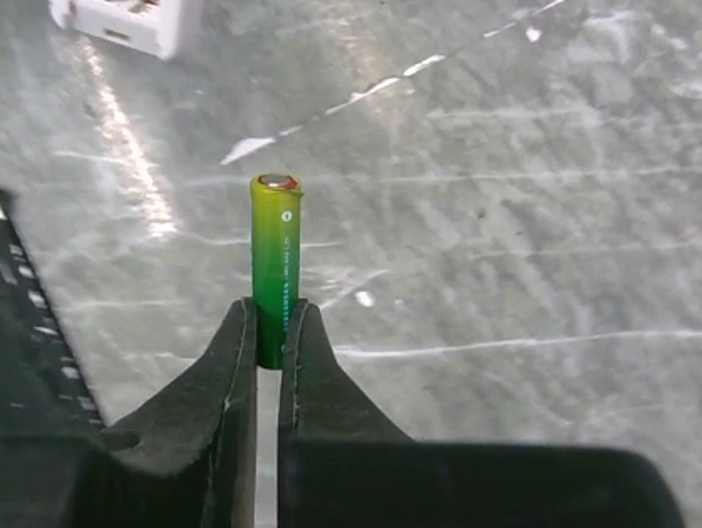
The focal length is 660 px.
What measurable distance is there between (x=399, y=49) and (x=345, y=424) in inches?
9.85

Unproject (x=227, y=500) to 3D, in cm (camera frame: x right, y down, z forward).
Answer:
(-1.1, 2.1, 5.8)

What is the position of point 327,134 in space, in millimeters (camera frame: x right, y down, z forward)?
(-11, -59, 301)

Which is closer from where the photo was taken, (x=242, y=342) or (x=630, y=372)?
(x=242, y=342)

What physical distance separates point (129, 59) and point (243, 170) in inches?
2.94

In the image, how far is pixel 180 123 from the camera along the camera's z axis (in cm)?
29.9

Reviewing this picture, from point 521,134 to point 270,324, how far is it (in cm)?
20.9

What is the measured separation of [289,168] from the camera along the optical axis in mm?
301

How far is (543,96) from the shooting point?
0.303m

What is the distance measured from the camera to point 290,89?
0.299 m

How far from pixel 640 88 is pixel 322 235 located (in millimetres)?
159

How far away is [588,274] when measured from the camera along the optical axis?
308mm

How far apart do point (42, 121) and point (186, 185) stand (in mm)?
75

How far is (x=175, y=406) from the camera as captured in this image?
0.282 ft

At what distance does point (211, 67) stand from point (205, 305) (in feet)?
0.362

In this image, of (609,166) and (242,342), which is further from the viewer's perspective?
(609,166)

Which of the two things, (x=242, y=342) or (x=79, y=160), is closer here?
(x=242, y=342)

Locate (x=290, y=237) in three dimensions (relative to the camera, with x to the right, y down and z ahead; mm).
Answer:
(-12, -5, 131)

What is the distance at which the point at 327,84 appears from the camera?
0.300 m

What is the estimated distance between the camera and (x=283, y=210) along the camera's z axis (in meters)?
0.127

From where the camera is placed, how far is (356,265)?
30.4 cm
